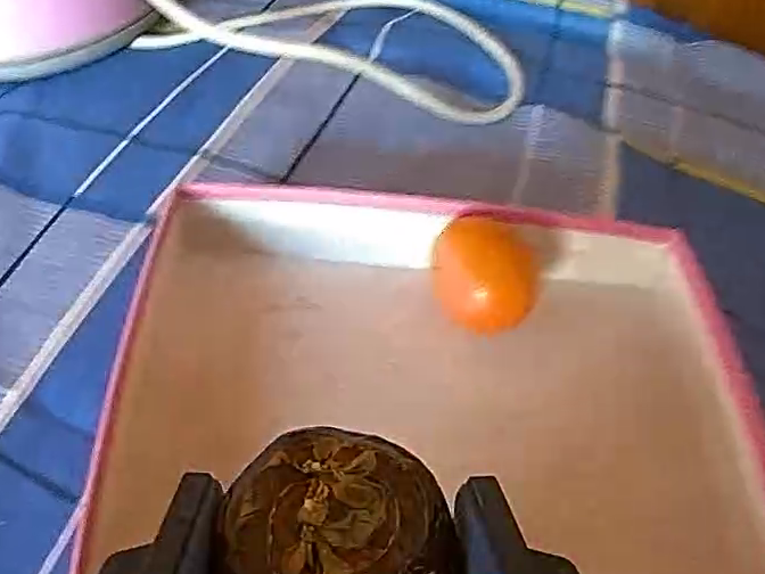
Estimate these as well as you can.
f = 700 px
Looking through the camera, which side of the small orange @ (485, 273) does the dark brown wrinkled fruit @ (339, 570) sit on, right or left? Return JSON.
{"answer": "left"}

With x increasing toward the image's left edge, which of the small orange @ (485, 273) or the dark brown wrinkled fruit @ (339, 570) has the larger x? Return JSON.
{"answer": "the dark brown wrinkled fruit"}

